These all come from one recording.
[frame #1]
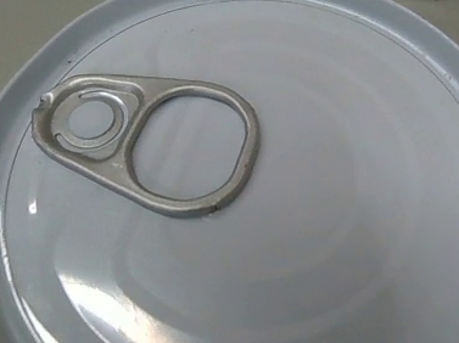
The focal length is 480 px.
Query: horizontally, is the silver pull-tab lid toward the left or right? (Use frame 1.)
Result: Left
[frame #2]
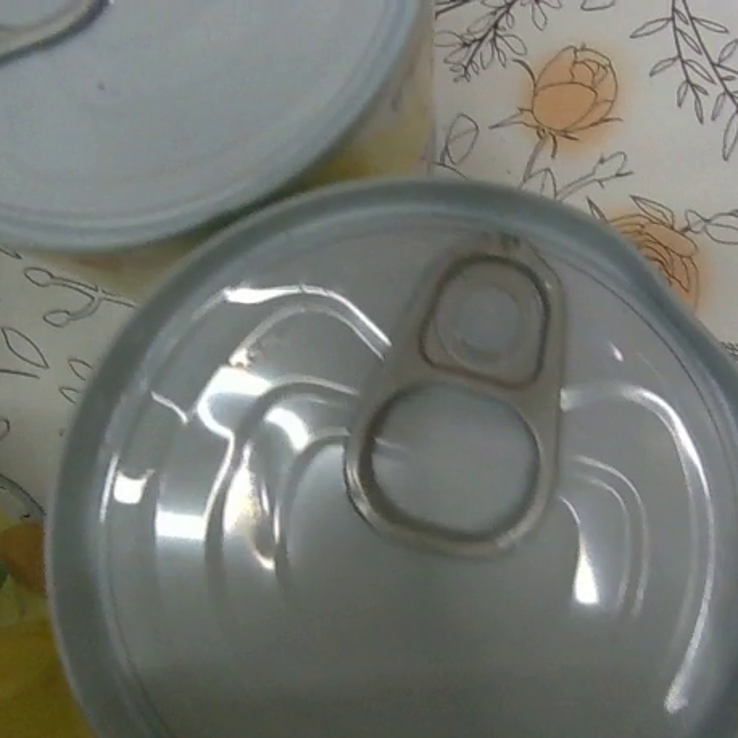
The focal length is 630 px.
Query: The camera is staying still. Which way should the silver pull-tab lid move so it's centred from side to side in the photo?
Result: Left
